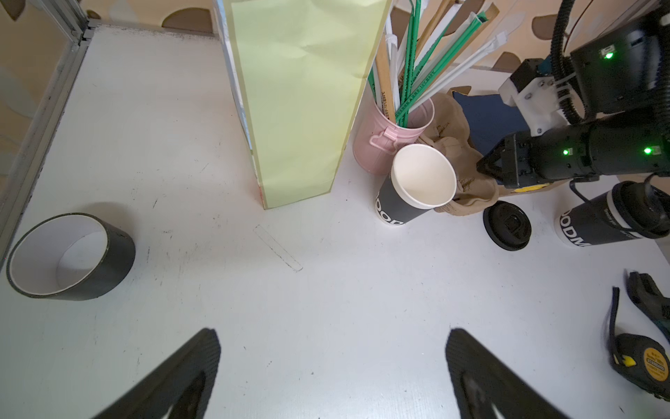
<question>A tight bounding box around the tape roll located at [69, 257] must grow to also include the takeout coffee cup located at [417, 189]. Which side edge has to be pushed outward, the right or left one?
a) left
b) right</question>
<answer>b</answer>
<question>Which of the takeout coffee cup located at [417, 189] or the tape roll located at [69, 257] survives longer if the picture is cropped upward from its bottom?
a) the tape roll
b) the takeout coffee cup</question>
<answer>b</answer>
<question>If the takeout coffee cup located at [417, 189] were pushed straight toward the tape roll located at [69, 257], which way would it move from the camera's view, right or left?
a) left
b) right</question>
<answer>a</answer>
